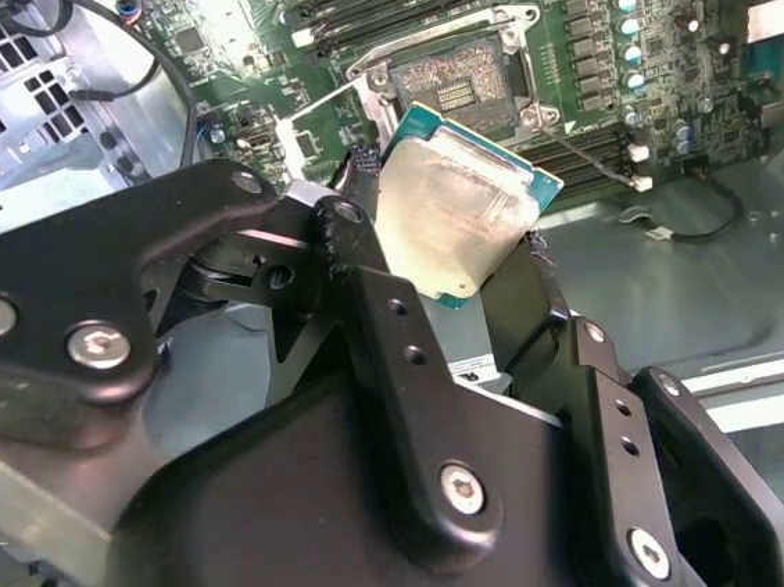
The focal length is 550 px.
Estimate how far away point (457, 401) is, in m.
0.07
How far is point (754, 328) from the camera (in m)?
0.23
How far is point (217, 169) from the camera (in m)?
0.10
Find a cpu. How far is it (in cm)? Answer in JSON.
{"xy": [451, 219], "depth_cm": 14.4}
